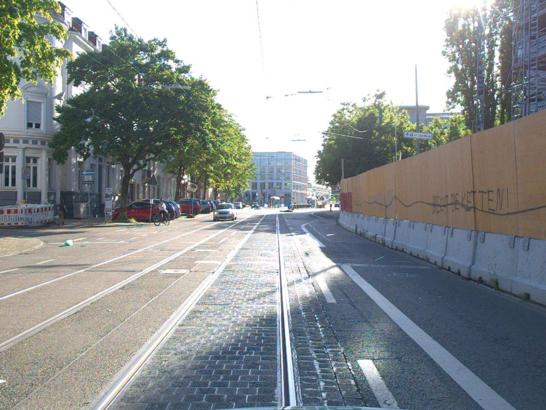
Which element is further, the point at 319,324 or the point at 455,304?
the point at 455,304

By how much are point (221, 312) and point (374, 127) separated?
45394 millimetres

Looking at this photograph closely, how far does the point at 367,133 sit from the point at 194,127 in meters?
21.7

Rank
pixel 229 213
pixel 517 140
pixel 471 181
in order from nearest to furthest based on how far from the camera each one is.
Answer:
pixel 517 140, pixel 471 181, pixel 229 213

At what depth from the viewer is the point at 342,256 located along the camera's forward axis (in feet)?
52.0

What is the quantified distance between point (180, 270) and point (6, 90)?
27.5 feet

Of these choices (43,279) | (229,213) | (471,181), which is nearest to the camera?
(43,279)

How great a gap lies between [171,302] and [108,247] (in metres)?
10.7

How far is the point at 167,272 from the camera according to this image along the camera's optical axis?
461 inches

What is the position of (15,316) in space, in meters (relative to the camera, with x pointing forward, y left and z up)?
(7.26, 3.34, -1.38)

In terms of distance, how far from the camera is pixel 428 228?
52.6ft

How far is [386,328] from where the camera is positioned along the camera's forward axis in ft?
22.1

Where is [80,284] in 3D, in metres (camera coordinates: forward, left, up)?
(10.02, 3.47, -1.36)

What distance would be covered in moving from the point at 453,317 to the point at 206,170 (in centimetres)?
6607

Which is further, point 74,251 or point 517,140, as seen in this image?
point 74,251

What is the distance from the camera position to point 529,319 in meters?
7.35

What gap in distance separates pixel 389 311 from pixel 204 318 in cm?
262

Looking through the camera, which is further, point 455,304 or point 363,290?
point 363,290

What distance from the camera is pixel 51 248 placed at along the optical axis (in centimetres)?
1851

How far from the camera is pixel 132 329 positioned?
21.1 ft

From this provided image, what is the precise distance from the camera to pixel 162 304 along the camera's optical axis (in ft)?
26.4

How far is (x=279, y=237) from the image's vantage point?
23918 mm

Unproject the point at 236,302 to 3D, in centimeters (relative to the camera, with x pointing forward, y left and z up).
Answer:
(829, 54, -139)
